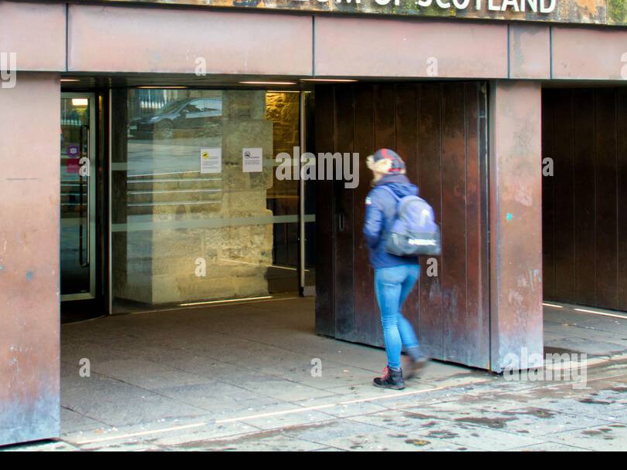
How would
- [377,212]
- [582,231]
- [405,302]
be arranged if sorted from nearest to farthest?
[377,212]
[405,302]
[582,231]

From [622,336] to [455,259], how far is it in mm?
2437

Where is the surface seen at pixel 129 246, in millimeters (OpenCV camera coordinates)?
(-1944, 122, 11703)

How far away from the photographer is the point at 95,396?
7.94 metres

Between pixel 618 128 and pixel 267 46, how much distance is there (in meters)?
5.30

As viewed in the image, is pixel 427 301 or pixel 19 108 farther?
pixel 427 301

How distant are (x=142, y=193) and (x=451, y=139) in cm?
419

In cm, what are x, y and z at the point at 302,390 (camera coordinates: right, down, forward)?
(-8, 114, 812)

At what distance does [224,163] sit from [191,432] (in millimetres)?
5666

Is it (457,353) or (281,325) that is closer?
(457,353)

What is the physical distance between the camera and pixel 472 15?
8.12 m

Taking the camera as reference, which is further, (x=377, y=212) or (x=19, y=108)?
(x=377, y=212)

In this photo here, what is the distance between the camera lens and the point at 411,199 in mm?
7736

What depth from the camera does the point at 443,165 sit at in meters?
8.81

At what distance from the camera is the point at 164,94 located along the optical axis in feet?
38.4

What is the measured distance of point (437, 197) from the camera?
888 cm

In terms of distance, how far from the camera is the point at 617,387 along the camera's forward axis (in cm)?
822

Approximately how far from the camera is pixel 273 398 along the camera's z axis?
7.89 metres

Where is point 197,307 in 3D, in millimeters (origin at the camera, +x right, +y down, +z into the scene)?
(-1266, 790, 12095)

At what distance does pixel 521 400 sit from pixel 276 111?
5742 millimetres

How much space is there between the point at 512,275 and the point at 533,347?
2.04 feet

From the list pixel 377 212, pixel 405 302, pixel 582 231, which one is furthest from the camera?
pixel 582 231

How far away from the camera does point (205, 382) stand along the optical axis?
8437 millimetres
